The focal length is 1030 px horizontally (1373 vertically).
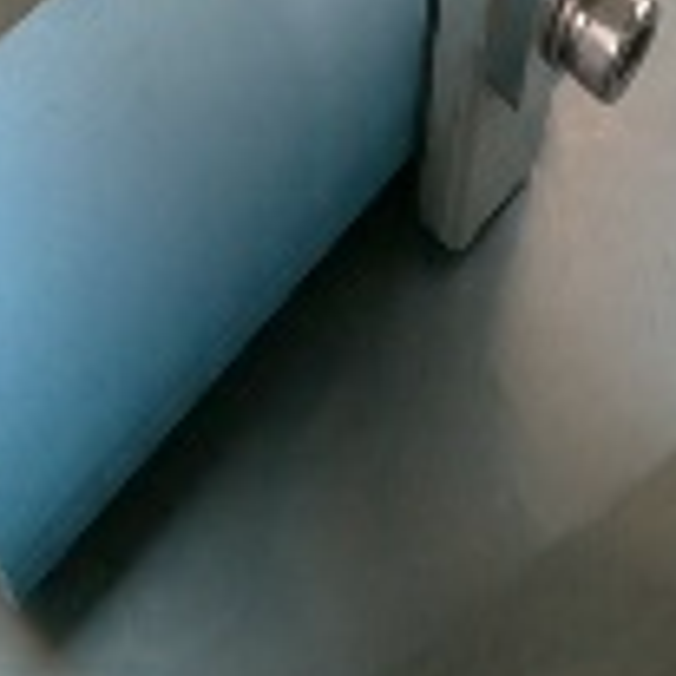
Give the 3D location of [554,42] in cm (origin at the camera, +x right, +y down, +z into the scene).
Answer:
(2.6, -2.7, 12.2)

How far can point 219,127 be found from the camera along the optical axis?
117mm

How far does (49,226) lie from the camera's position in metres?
0.11

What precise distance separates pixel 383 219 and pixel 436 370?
1.9 cm

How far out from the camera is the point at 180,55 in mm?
118

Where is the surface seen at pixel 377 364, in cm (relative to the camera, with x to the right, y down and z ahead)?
(0.5, 0.2, 13.2)

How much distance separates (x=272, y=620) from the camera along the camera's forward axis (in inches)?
4.65

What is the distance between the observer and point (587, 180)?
5.70 inches

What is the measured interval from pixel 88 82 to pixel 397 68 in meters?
0.04

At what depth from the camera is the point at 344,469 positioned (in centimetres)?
12.6

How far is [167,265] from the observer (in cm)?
11.4

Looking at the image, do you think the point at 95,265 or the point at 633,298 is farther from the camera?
the point at 633,298

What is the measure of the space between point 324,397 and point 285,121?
0.087 ft

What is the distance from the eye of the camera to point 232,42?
0.12 meters

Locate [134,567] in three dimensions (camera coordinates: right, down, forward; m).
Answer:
(-0.024, 0.020, 0.120)

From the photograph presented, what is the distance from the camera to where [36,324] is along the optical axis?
107 millimetres

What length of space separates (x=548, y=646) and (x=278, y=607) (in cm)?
3.2

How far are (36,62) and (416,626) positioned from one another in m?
0.07

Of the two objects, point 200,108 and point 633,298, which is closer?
point 200,108

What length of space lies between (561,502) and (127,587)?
2.04 inches
